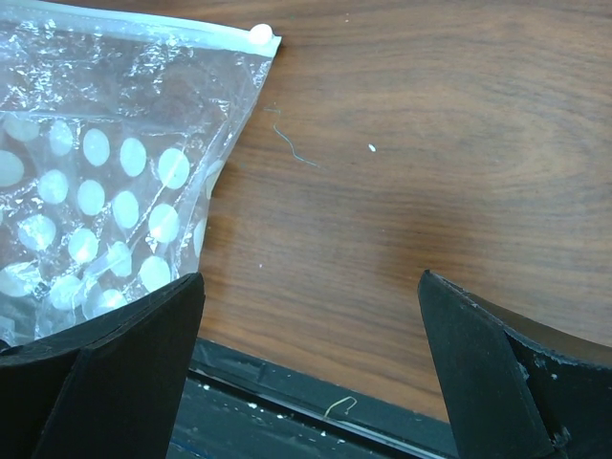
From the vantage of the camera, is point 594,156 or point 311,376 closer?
point 594,156

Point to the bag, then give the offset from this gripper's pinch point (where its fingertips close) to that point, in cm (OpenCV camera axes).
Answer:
[97, 183], offset (-17.6, -6.1, 15.5)

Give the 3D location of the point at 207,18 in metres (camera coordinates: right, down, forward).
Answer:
(-0.074, -0.150, 0.258)

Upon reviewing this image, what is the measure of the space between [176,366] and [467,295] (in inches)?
3.73

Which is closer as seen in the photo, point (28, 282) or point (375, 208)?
point (375, 208)

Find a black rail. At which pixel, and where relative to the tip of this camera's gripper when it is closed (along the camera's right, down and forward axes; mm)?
[288,403], offset (-17, 106, 128)

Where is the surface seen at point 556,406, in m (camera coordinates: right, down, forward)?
(0.043, 0.030, 0.066)

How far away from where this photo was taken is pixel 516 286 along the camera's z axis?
0.21 metres

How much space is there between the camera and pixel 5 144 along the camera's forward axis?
304 millimetres

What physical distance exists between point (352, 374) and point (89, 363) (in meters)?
0.21

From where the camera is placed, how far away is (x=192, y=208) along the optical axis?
0.908 feet

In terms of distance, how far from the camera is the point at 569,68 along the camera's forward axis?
0.19 m

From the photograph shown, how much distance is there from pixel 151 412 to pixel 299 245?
0.16m

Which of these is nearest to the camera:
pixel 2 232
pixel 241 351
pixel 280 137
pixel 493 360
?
pixel 493 360

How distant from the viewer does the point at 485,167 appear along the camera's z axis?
0.21 meters

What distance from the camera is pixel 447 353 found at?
119 mm

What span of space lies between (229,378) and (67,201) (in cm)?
20.0

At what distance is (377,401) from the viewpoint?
25.3 centimetres

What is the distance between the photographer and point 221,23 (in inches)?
10.00
